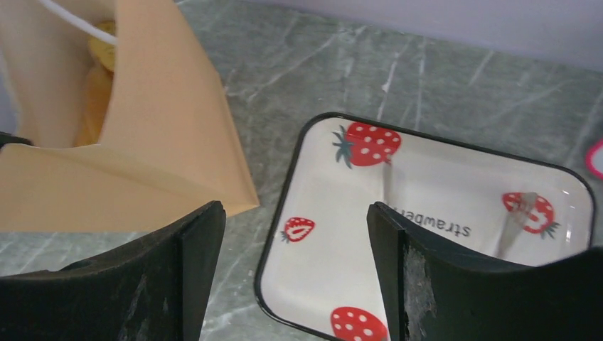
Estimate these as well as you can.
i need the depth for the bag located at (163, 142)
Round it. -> I'd estimate 22 cm.
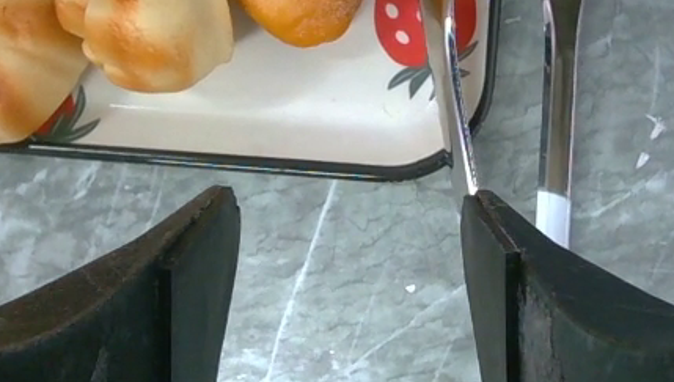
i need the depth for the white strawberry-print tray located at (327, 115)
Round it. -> I'd estimate 30 cm.
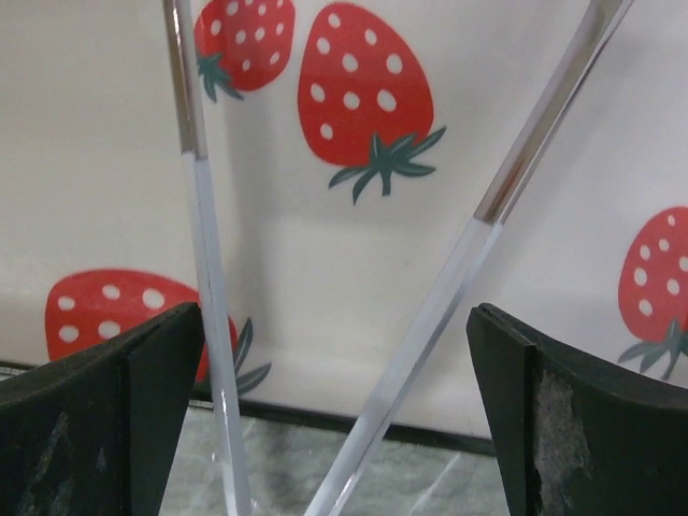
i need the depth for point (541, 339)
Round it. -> I'd estimate 10 cm.
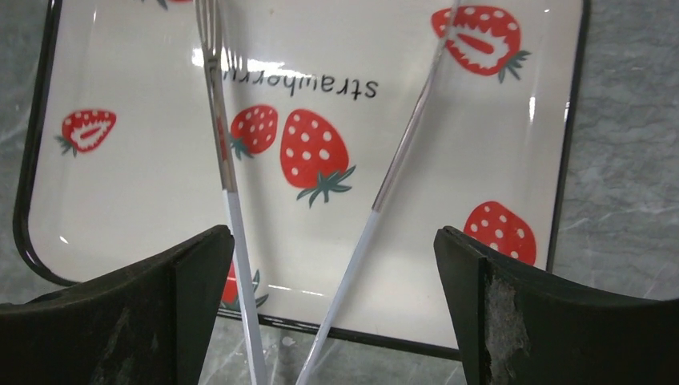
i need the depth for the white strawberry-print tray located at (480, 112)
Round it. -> I'd estimate 23 cm.
